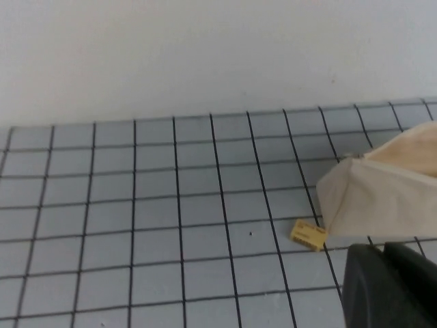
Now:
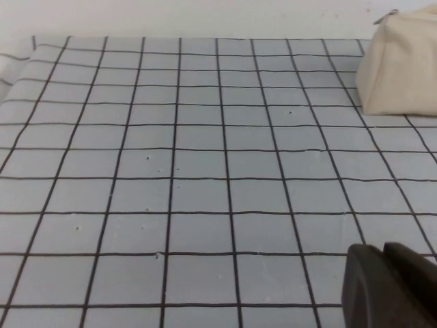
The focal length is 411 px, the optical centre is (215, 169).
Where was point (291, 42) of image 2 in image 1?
[253, 118]
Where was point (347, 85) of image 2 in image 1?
[308, 182]
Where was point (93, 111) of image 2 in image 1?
[44, 252]
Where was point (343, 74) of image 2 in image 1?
[305, 166]
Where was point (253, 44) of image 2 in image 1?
[213, 124]
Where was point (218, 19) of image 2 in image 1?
[173, 100]
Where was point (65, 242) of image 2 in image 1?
out of view
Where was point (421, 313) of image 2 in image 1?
on the gripper
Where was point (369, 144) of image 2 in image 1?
[328, 277]
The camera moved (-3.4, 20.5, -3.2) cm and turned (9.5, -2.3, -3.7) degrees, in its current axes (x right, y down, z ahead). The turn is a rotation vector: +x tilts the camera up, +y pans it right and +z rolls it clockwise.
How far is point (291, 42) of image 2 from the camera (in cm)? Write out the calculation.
Same point in image 1: (253, 118)
Lens distortion: small
Corrected for the turn = (253, 118) rotated by (-9.5, 2.3, 3.7) degrees = (270, 189)
Parallax in y = 189 - 42 = 147 px
Pixels from centre = 189 - 169 = 20 px
Depth = (focal length * move down - pixels from centre * move ahead) / parallax = (411 * 20.5 - 20 * (-3.2)) / 147 = (8425.5 - (-64)) / 147 = 8489.5 / 147 = 57.8 cm
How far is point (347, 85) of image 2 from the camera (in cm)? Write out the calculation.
Same point in image 1: (308, 182)
Lens distortion: small
Corrected for the turn = (308, 182) rotated by (-9.5, 2.3, 3.7) degrees = (324, 258)
Parallax in y = 258 - 85 = 173 px
Pixels from centre = 258 - 169 = 89 px
Depth = (focal length * move down - pixels from centre * move ahead) / parallax = (411 * 20.5 - 89 * (-3.2)) / 173 = (8425.5 - (-284.8)) / 173 = 8710.3 / 173 = 50.3 cm
